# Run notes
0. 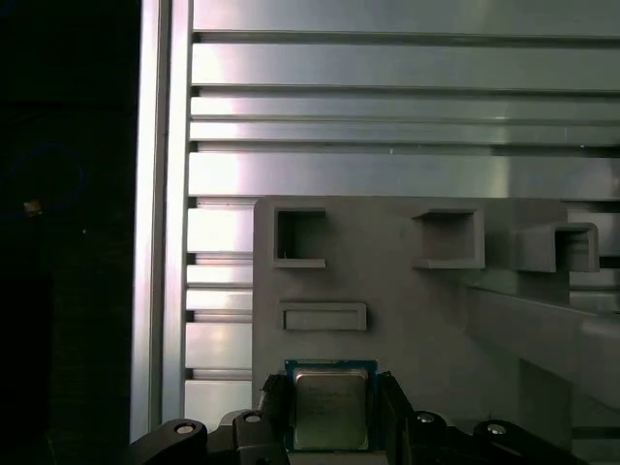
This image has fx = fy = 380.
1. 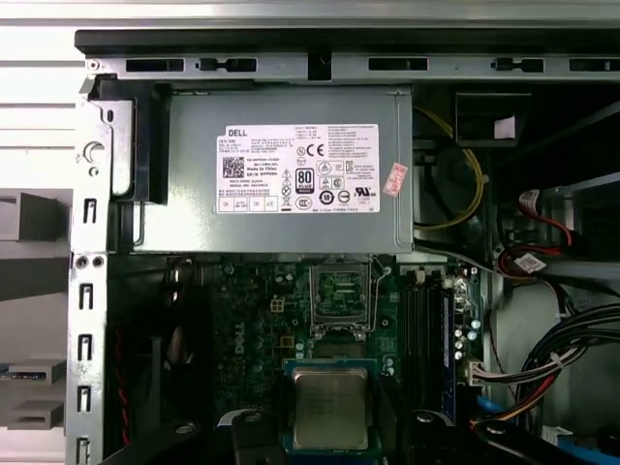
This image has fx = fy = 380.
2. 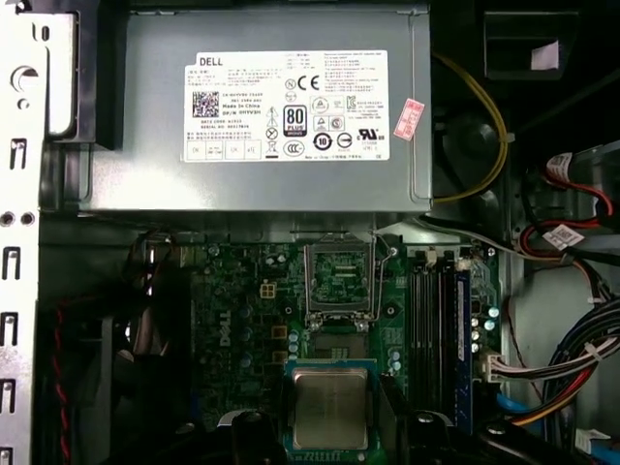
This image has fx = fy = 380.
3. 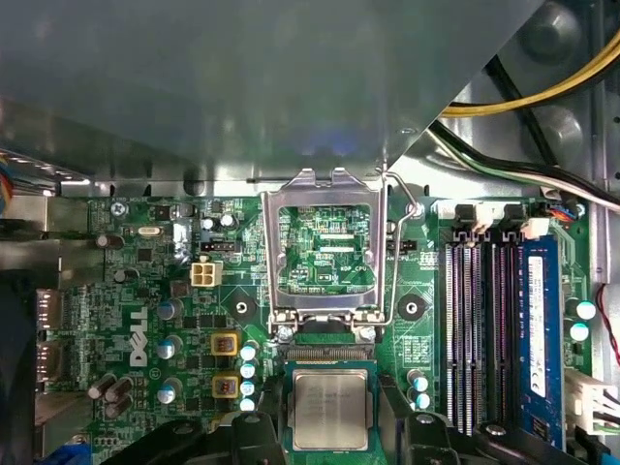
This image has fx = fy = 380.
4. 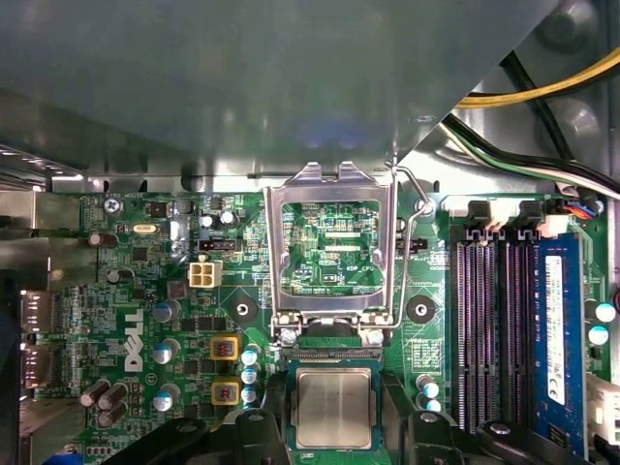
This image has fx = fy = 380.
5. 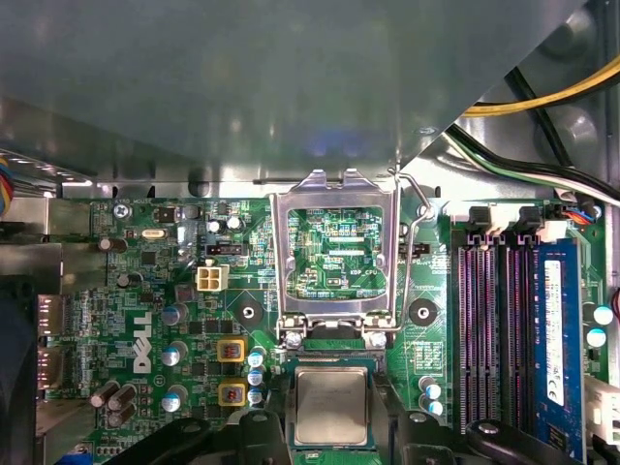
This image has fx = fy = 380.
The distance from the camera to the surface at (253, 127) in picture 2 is 5.7 in.
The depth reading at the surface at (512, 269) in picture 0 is 10.3 in.
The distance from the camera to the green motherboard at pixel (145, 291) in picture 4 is 6.5 in.
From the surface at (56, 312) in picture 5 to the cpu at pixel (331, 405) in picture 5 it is 4.9 in.
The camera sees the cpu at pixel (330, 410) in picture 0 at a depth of 5.8 in.
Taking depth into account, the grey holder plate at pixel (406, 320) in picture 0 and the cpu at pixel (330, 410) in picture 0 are 5.1 in apart.
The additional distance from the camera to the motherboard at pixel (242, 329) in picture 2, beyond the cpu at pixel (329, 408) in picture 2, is 5.2 in.
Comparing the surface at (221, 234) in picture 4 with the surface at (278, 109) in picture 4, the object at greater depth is the surface at (221, 234) in picture 4.
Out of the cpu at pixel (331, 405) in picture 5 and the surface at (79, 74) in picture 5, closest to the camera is the surface at (79, 74) in picture 5.
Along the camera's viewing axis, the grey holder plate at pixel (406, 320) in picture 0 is 10.3 in out.
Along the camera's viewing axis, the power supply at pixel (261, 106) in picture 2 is 5.7 in out.
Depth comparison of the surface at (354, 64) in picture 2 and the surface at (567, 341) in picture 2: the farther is the surface at (567, 341) in picture 2.
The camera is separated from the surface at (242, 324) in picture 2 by 11.1 in.
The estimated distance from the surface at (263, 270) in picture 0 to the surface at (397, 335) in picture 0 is 4.0 in.
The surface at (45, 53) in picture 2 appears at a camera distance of 5.3 in.
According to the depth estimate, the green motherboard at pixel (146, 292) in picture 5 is 6.6 in from the camera.
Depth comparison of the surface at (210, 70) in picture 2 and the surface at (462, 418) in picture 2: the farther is the surface at (462, 418) in picture 2.
